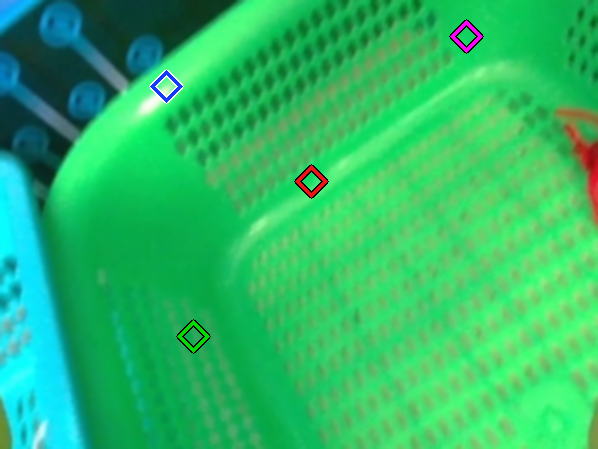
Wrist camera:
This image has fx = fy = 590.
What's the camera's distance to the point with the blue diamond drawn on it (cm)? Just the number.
25.1

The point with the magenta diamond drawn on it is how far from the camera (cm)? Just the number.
28.0

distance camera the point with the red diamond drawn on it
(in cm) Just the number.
30.6

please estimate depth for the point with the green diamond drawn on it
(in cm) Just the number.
26.6

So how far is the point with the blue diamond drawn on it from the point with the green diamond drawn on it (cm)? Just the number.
11.1

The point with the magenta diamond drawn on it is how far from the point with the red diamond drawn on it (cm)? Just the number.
10.4

